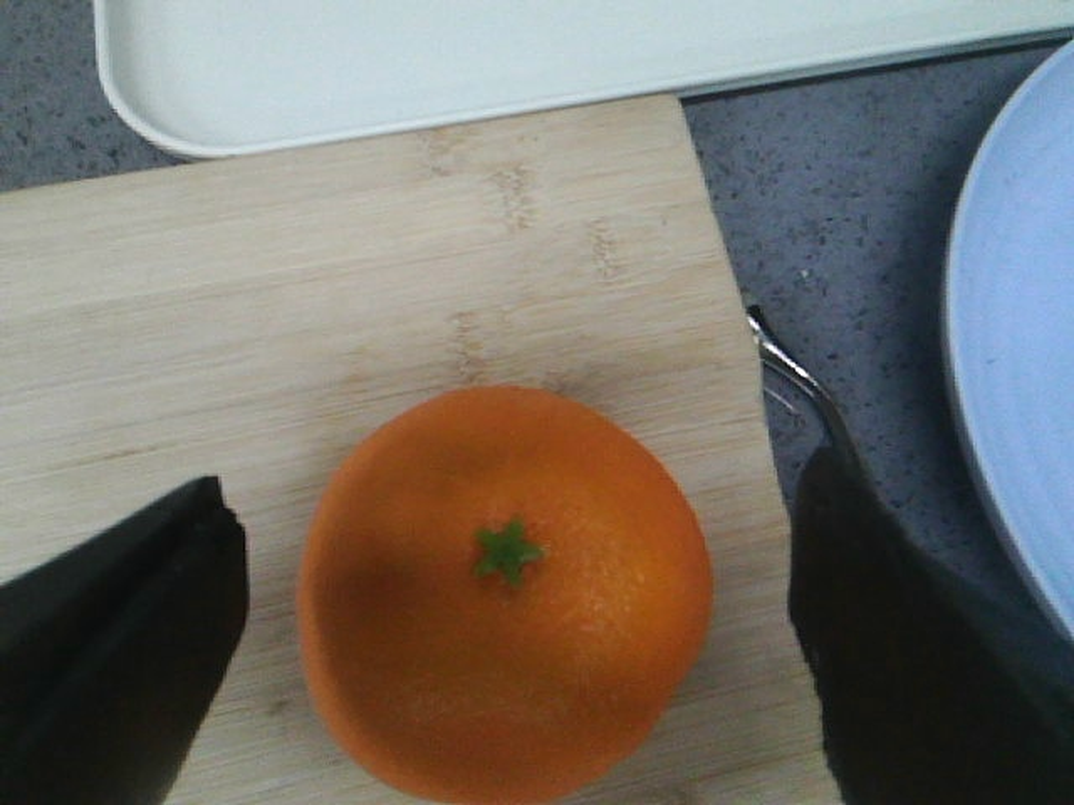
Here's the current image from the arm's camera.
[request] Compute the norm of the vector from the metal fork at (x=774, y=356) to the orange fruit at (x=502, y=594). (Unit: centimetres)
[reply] I get 11.5 centimetres.
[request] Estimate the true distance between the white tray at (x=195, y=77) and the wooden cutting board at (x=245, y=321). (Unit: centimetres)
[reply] About 8.2 centimetres, straight-line.
